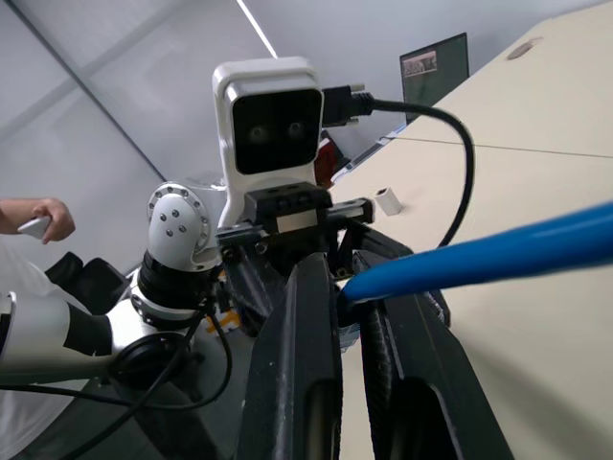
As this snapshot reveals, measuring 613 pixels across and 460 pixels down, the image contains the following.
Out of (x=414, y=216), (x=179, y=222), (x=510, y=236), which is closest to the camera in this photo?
(x=510, y=236)

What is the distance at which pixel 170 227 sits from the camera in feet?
0.871

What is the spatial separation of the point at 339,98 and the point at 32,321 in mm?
283

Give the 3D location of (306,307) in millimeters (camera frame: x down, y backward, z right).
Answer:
(14, -70, 1)

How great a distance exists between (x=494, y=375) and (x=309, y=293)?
0.737 ft

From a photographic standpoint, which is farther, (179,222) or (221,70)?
(179,222)

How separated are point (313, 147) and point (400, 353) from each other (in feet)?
0.439

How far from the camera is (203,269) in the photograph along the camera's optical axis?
0.968 ft

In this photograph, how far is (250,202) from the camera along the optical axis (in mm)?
172

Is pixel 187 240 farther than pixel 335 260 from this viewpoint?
Yes

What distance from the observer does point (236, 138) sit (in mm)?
162

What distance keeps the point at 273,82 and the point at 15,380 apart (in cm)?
30.1

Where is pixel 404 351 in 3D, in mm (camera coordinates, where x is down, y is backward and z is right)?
(19, -62, 17)

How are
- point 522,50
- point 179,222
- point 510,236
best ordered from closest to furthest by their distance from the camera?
point 510,236, point 179,222, point 522,50

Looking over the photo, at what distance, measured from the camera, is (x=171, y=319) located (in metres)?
0.318

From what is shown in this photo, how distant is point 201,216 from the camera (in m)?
0.258

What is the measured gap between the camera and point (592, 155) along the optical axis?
0.351 metres

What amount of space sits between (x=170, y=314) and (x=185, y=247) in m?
0.076

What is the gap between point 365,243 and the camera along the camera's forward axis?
0.569 ft

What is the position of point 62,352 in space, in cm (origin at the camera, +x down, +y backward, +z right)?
(9.6, -30.3, -19.4)

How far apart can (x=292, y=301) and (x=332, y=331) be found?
10 millimetres

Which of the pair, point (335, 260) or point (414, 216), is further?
point (414, 216)

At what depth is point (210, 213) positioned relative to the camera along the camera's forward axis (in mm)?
257
